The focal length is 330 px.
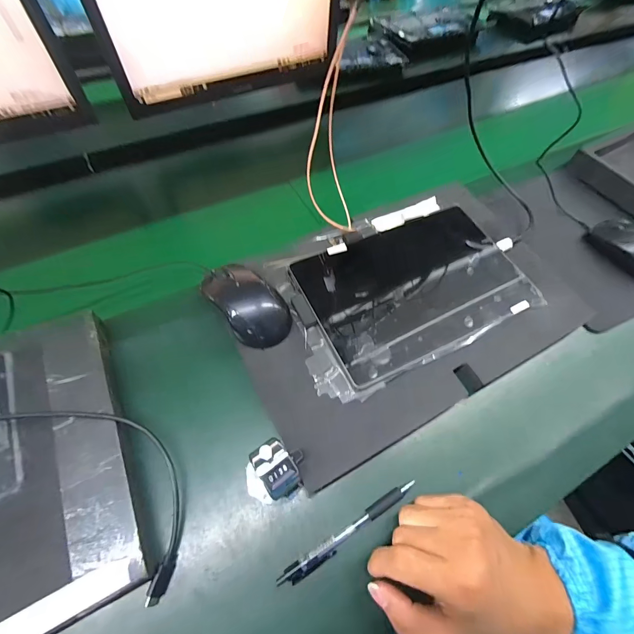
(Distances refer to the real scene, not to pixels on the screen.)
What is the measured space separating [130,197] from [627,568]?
2.642ft

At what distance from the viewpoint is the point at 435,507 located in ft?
0.888

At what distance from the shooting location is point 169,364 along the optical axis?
0.363 meters

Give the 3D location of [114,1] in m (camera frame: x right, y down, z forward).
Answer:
(-0.301, -0.468, 0.504)

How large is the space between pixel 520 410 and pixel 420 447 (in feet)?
0.384

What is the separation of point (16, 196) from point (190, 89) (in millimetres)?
305

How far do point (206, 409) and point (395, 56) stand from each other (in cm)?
81.5

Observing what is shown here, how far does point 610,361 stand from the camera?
0.383 metres

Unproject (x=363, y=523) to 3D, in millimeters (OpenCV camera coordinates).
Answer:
(40, 181, 282)

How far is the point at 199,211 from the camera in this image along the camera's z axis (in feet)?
2.445

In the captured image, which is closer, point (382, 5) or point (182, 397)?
point (182, 397)

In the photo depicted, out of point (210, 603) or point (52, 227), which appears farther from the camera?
point (52, 227)

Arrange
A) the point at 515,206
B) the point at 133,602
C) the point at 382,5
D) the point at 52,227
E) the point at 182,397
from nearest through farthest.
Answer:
the point at 133,602
the point at 182,397
the point at 515,206
the point at 52,227
the point at 382,5

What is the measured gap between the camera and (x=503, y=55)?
2.836ft

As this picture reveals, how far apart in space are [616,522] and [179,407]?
3.129 feet

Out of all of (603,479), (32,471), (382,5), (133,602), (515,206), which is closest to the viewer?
(133,602)

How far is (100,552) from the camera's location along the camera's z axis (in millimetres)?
242

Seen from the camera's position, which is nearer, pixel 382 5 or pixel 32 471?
pixel 32 471

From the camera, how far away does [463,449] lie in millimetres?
326

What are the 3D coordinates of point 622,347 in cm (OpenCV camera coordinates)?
(36.9, 3.8, 39.2)

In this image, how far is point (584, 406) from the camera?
361 millimetres

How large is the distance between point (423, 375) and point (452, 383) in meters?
0.032

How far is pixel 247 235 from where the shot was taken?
84.0cm
